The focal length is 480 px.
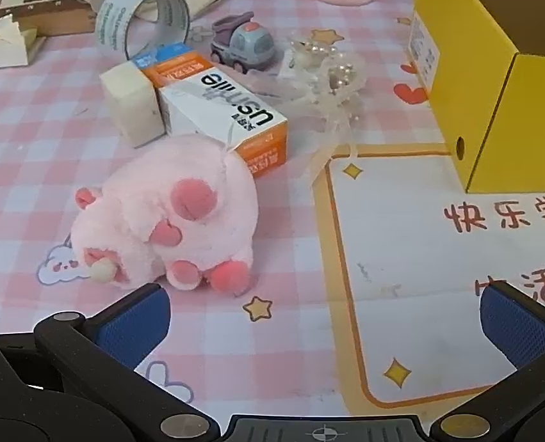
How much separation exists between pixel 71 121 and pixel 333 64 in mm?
232

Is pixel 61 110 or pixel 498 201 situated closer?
pixel 498 201

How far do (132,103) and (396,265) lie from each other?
0.703 feet

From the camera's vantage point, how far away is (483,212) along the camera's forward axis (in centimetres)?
31.8

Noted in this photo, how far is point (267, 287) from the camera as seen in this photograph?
0.280 m

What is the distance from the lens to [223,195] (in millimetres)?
238

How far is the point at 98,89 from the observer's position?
41.5cm

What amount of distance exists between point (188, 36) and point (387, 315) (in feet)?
1.062

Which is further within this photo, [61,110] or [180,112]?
[61,110]

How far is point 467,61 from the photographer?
318 mm

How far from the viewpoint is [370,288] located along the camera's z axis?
0.916 feet

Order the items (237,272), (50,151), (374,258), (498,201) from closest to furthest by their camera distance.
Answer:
(237,272) < (374,258) < (498,201) < (50,151)

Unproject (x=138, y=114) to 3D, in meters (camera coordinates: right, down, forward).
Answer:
(-0.101, -0.077, 0.339)

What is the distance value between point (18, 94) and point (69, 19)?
114mm

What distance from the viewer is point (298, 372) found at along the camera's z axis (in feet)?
0.804

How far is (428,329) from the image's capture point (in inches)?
10.23

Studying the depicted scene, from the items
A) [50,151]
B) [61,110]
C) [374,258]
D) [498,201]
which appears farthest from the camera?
[61,110]

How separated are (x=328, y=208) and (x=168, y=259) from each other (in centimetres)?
12.0

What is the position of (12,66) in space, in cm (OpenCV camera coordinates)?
(-28.7, -15.7, 44.5)

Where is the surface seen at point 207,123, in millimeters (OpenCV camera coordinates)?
(-44, -65, 317)

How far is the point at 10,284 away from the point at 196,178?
15.7 centimetres

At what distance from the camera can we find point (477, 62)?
0.982ft

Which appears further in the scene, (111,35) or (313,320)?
(111,35)
